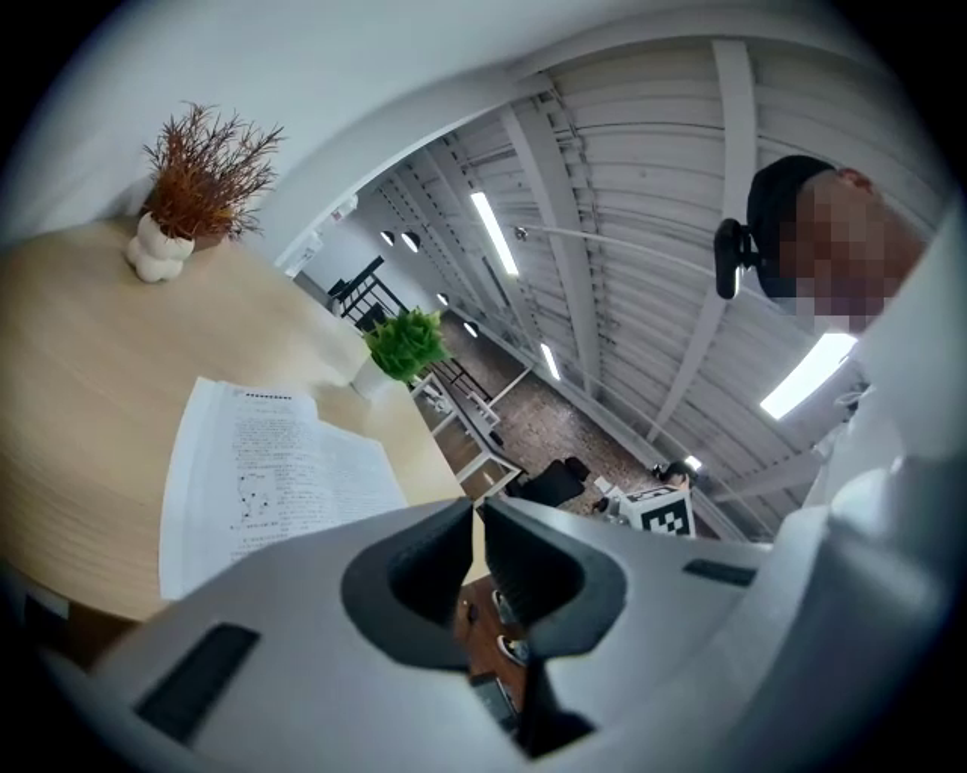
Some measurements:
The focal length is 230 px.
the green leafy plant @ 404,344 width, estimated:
18 cm
